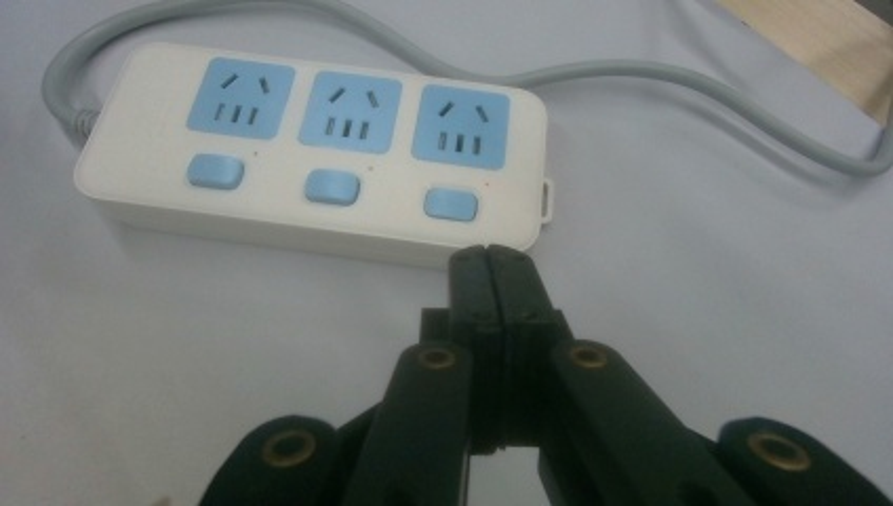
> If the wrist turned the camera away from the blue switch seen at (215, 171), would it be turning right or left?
right
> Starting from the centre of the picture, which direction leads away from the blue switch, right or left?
right
